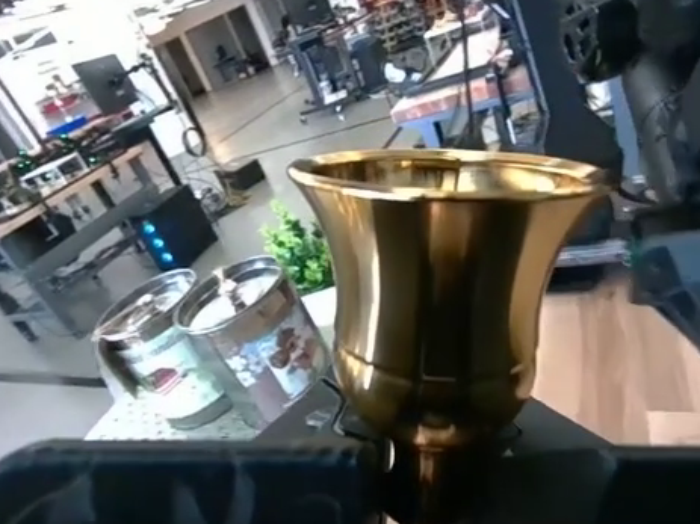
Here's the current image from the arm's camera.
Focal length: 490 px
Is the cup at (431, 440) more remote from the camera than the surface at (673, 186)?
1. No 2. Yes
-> 1
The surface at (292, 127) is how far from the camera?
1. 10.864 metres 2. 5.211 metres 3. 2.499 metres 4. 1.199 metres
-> 2
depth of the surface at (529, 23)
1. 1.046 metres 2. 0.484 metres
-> 2
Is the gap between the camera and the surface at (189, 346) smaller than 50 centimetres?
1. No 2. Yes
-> 2
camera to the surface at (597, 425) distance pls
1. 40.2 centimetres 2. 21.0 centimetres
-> 1
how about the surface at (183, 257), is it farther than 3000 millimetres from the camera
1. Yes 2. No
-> 1
